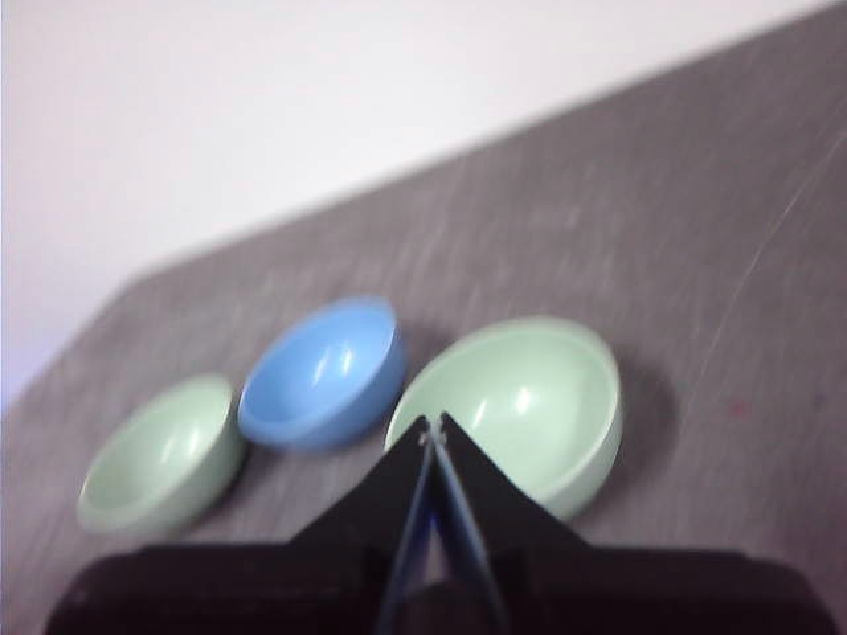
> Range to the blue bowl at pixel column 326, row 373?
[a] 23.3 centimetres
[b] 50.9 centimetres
b
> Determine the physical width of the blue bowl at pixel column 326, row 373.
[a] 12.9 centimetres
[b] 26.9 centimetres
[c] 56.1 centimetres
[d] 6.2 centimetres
a
